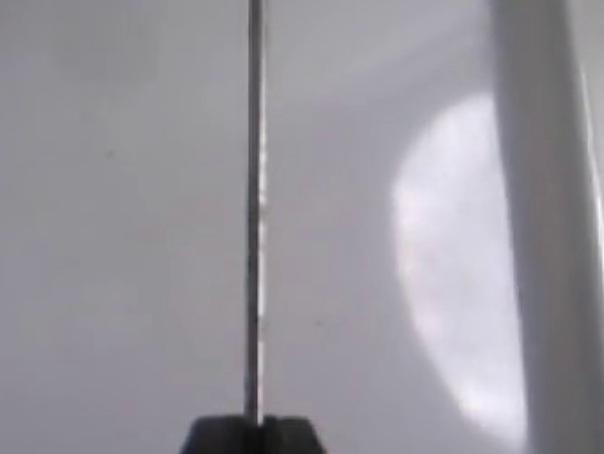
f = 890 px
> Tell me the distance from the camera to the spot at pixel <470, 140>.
19.4 cm
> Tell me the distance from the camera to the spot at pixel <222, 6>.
16.6 cm
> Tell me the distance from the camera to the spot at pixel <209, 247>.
15.8 cm
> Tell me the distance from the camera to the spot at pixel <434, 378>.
18.0 cm
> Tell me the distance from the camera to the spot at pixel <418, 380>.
17.9 cm
